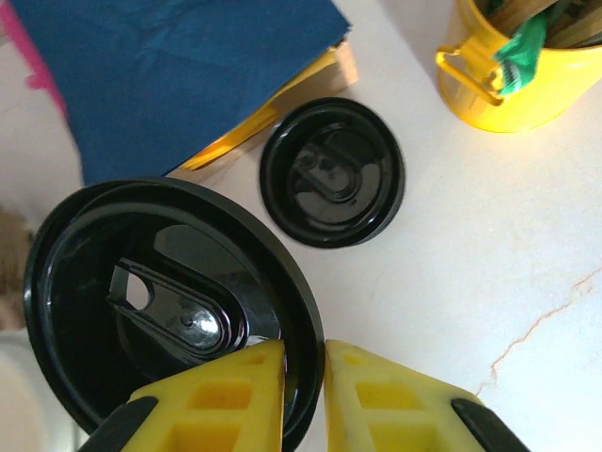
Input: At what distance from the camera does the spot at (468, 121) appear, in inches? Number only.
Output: 10.0
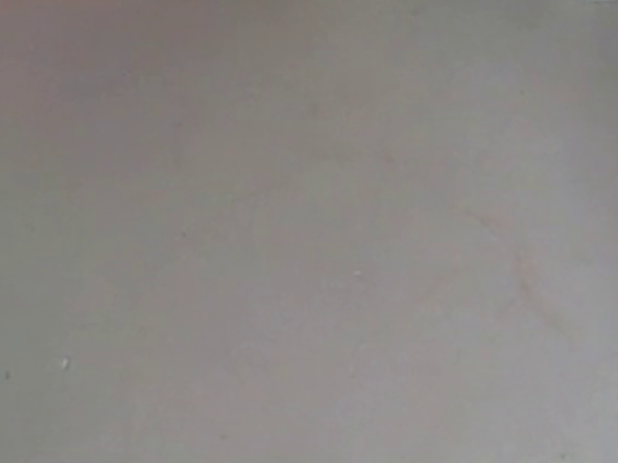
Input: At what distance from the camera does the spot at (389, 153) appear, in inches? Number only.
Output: 12.3
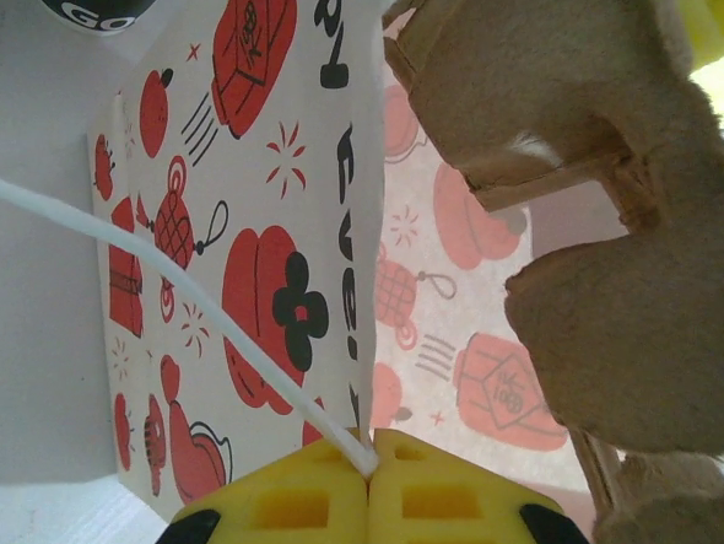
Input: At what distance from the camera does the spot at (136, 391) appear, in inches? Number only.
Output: 9.6
